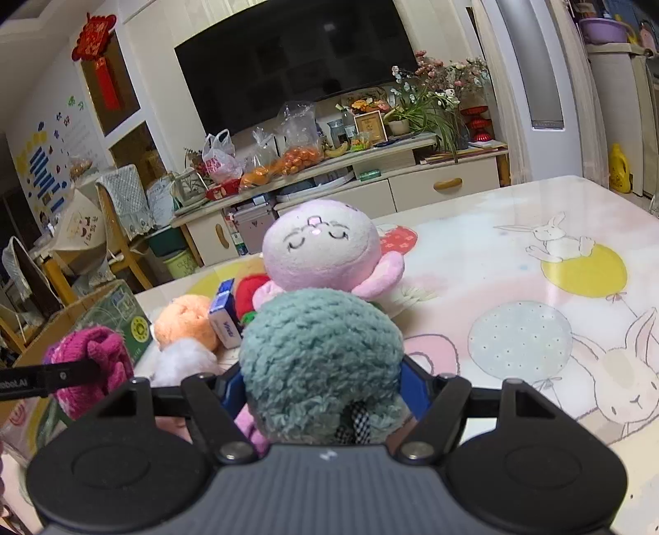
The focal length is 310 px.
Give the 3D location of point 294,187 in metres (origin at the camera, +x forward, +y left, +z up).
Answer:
(1.352, 0.163, 0.455)

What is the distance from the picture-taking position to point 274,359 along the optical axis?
10.2 cm

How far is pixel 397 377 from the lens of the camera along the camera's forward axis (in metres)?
0.113

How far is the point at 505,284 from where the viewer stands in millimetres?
257

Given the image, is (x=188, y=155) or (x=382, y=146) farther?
(x=188, y=155)

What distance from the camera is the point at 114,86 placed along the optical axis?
4.007ft

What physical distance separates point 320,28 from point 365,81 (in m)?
0.363

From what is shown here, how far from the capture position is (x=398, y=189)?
126.1cm

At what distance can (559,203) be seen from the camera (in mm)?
346

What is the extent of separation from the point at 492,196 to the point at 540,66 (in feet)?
3.693

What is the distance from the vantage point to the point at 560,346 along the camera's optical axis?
0.176m

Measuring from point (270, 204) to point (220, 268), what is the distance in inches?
34.04

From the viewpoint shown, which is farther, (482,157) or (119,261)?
(119,261)

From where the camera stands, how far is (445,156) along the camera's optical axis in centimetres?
118.3

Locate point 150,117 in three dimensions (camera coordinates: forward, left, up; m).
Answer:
(1.364, 1.056, 0.999)

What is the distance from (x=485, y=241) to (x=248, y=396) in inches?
12.87

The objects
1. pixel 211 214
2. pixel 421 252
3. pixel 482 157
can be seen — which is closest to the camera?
pixel 421 252

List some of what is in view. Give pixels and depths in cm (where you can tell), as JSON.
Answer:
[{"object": "magenta hat", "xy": [115, 357]}, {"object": "table", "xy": [514, 268], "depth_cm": 27.1}]
